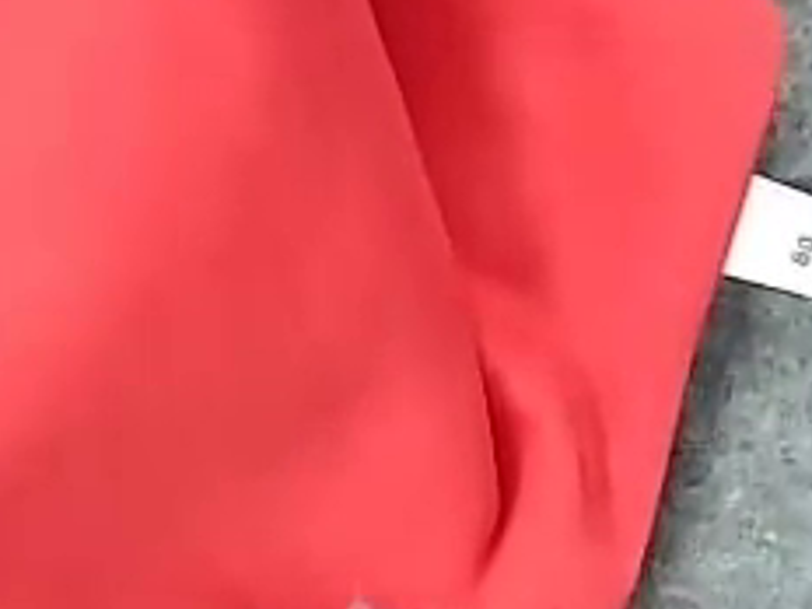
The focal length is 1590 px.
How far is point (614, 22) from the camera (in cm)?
21.9
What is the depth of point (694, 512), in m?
0.264
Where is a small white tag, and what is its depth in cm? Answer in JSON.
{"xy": [789, 232], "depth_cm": 23.3}
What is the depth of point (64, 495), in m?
0.187
